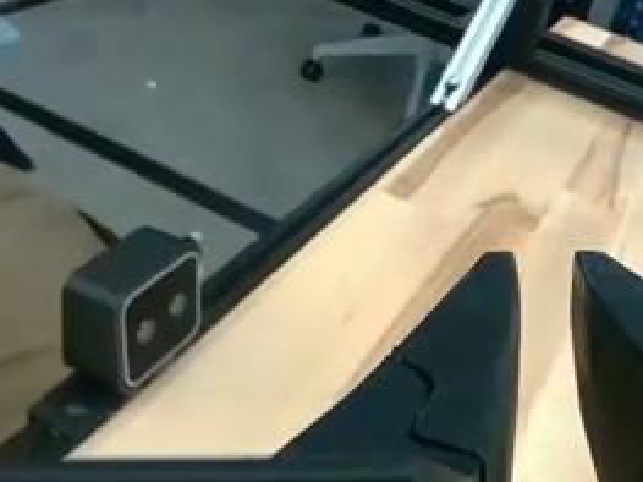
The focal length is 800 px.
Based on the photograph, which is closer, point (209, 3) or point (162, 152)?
point (162, 152)

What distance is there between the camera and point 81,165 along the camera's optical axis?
6.162 feet

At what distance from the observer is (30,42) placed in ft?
7.537

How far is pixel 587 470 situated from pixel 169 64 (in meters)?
2.141

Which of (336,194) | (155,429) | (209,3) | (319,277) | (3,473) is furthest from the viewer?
(209,3)

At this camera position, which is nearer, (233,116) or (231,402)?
(231,402)

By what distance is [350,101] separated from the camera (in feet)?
7.503

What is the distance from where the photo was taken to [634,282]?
0.295ft

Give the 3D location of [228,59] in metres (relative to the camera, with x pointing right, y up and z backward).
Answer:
(-0.265, 0.531, -2.385)

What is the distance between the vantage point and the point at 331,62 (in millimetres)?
2473

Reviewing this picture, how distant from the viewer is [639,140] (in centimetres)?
57.8

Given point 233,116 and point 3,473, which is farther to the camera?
point 233,116

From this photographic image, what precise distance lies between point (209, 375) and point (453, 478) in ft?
1.014

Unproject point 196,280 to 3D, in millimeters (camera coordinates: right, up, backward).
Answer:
(-48, -15, -337)

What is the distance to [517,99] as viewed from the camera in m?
0.604

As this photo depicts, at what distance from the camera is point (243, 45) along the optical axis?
2488mm

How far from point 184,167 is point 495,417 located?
1897 mm

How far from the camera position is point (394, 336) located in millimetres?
380

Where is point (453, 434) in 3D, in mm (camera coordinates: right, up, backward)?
(10, -15, -61)

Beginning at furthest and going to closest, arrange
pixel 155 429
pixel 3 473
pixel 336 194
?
pixel 336 194
pixel 155 429
pixel 3 473

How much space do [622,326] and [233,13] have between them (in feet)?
8.896

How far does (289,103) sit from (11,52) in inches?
28.43

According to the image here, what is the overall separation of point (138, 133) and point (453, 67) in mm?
1538
